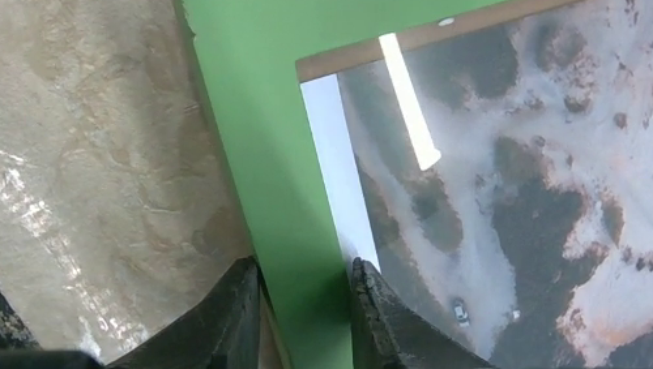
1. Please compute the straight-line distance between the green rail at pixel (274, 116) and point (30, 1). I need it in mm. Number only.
67
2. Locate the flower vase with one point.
No flower vase in this image.
